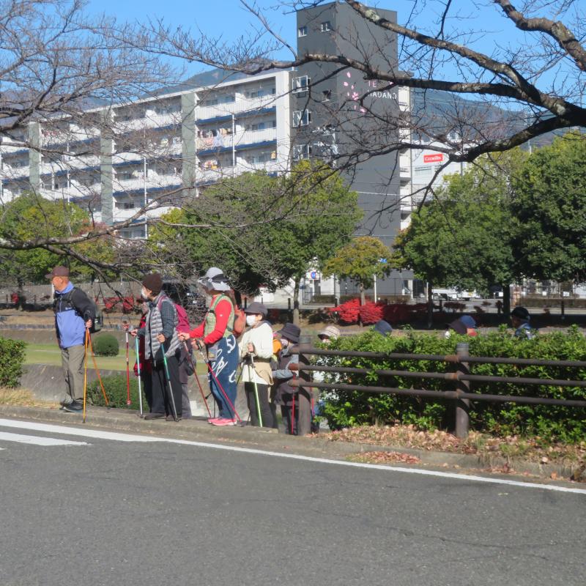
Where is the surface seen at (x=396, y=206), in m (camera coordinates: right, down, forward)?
(1.44, -1.20, 12.07)

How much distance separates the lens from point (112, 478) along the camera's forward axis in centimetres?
735

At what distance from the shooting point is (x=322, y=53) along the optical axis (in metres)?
10.8

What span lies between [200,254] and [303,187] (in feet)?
18.7

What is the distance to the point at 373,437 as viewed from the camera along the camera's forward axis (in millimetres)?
9477

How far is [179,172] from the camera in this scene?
15070 mm

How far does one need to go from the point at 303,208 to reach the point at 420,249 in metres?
45.7

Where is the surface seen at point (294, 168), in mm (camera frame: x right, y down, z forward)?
(15, -1656, 11562)

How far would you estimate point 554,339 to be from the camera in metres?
8.76

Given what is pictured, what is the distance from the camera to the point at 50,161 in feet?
49.4

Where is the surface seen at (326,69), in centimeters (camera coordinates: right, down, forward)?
(44, -294, 1144)

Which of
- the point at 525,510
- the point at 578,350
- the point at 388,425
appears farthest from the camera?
the point at 388,425

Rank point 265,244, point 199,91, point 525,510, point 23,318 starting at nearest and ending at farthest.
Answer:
point 525,510 < point 199,91 < point 265,244 < point 23,318

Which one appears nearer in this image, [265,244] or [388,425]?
[388,425]

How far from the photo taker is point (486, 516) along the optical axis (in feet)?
20.2

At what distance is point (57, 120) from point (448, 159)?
23.7ft

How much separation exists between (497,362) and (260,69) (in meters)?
4.49

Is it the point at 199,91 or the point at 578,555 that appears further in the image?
the point at 199,91

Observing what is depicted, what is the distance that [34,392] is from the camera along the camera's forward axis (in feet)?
65.8

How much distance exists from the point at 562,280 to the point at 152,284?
4171cm

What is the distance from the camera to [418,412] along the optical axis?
9.62 meters

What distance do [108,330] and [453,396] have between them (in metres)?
49.0
